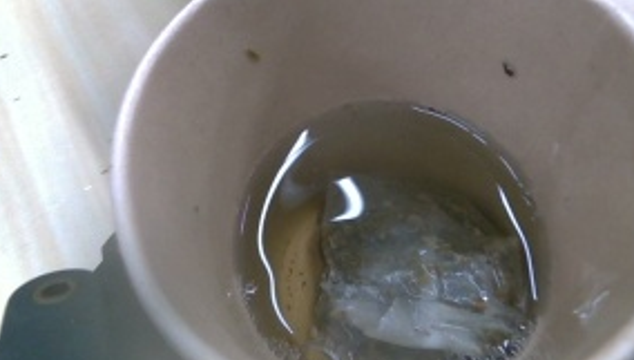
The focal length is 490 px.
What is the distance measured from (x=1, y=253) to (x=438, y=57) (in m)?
0.167

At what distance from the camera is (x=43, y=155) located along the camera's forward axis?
0.654 feet

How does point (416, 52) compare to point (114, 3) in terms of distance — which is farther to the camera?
point (114, 3)

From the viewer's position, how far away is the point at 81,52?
0.745 feet

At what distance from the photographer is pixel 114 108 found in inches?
8.17

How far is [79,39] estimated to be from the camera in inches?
9.14

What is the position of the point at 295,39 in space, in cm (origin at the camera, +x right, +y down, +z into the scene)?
(-0.5, -3.4, 11.6)

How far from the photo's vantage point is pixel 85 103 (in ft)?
0.690

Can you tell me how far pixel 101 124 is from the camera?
0.204m

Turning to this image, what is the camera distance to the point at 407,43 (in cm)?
12.0

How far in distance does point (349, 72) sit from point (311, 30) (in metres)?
0.017

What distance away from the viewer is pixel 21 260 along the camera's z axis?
0.581 ft

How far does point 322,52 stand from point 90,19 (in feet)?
0.555

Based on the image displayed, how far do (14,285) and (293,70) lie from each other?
0.129 meters

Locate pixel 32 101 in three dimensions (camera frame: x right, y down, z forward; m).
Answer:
(-0.125, -0.035, 0.215)

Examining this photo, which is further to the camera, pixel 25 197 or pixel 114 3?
pixel 114 3
